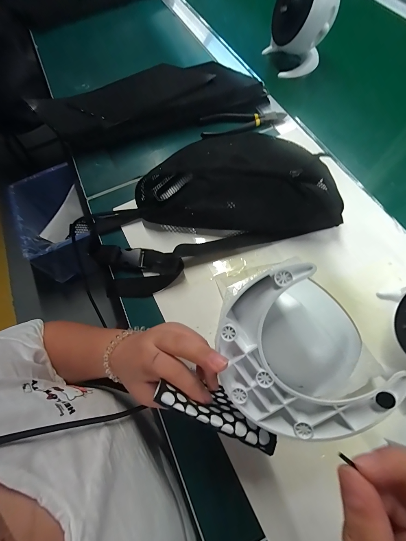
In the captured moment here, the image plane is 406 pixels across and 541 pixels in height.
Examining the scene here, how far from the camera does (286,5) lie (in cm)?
42.0

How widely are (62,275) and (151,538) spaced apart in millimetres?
1019

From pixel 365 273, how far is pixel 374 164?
2.230 ft

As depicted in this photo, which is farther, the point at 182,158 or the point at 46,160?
the point at 46,160

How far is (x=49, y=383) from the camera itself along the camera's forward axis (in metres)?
0.260

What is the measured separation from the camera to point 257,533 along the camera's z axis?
22.8cm

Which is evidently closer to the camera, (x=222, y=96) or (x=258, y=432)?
(x=258, y=432)

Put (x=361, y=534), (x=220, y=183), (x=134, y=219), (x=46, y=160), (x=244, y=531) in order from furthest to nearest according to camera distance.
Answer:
1. (x=46, y=160)
2. (x=134, y=219)
3. (x=220, y=183)
4. (x=244, y=531)
5. (x=361, y=534)

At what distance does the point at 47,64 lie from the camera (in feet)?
2.405

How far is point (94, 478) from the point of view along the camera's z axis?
0.661 feet

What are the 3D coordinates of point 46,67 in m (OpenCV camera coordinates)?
(-0.480, -0.623, 0.737)

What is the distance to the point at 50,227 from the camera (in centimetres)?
102.3

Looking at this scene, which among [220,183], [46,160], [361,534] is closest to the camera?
[361,534]

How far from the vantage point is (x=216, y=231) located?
348 mm

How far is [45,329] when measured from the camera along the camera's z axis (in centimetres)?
32.4

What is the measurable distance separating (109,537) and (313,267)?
0.814 ft

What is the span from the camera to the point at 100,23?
25.21 inches

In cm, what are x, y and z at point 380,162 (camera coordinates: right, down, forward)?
(57.1, -34.8, 77.3)

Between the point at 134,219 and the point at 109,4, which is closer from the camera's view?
the point at 134,219

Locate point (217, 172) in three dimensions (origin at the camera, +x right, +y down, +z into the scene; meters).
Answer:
(0.020, -0.132, 0.323)

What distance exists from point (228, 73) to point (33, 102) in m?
0.354

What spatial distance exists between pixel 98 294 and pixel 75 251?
263 mm

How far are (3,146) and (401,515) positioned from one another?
1640 mm
